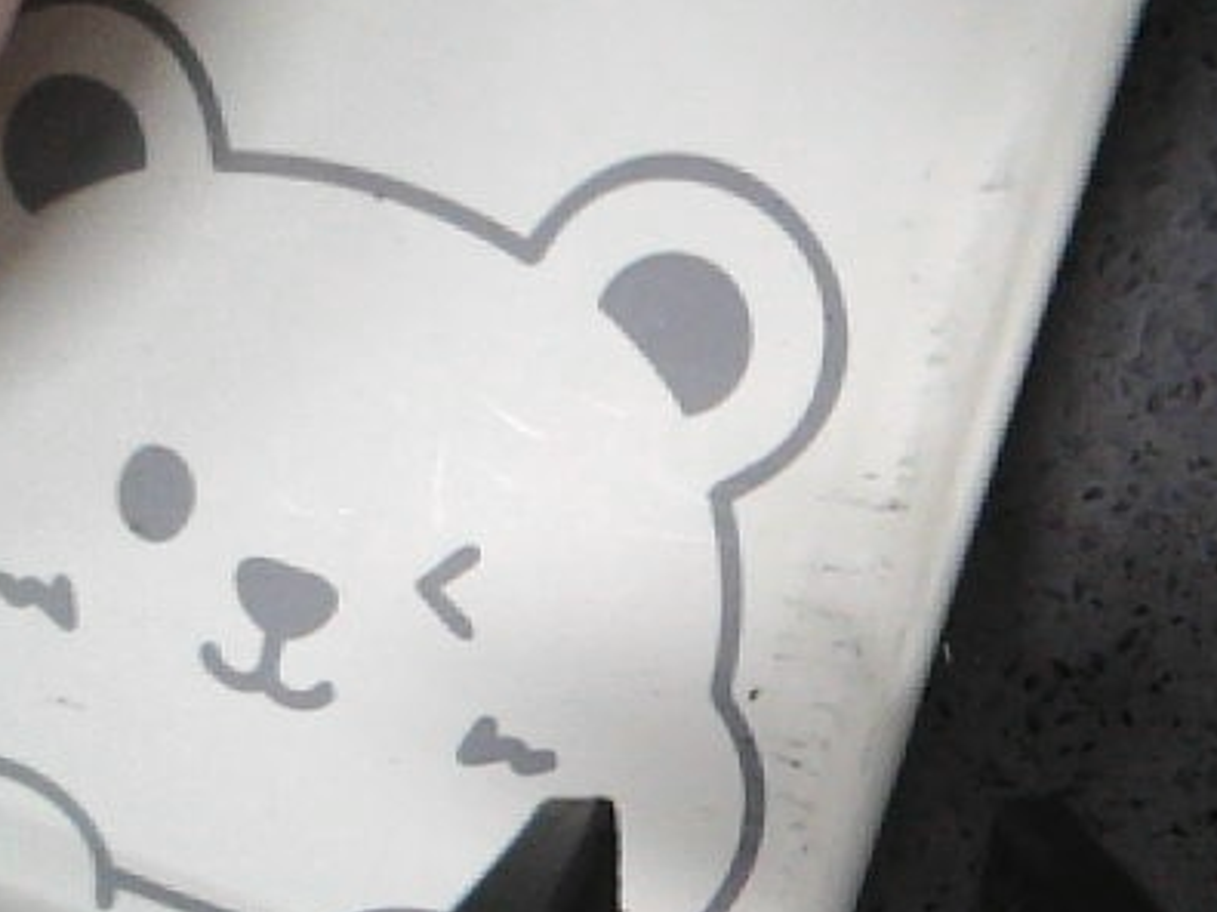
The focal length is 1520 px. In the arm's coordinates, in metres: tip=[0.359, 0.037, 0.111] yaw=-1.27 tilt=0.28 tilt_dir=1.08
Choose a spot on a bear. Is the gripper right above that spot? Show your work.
Bear: at (284, 525)
Spot straight below the gripper: (872, 760)
Offset right in the image ≈ -0.067 m
Offset up in the image ≈ 0.021 m
Image right, in the arm's axes = (cos(yaw), sin(yaw)) = (cos(-1.27), sin(-1.27)) = (0.296, -0.955)
Image up, in the arm's axes = (-sin(yaw), cos(yaw)) = (0.955, 0.296)
Move = offset right · image right + offset up · image up = -0.067 · (0.296, -0.955) + 0.021 · (0.955, 0.296) = (0.000, 0.070) m
New position = tip + move = (0.359, 0.037) + (0.000, 0.070) = (0.359, 0.107) m
Distance to move = √(0.000² + 0.070²) = 0.070 m
Lined up (within 0.02 m)? 0.070 ≥ 0.02, so no
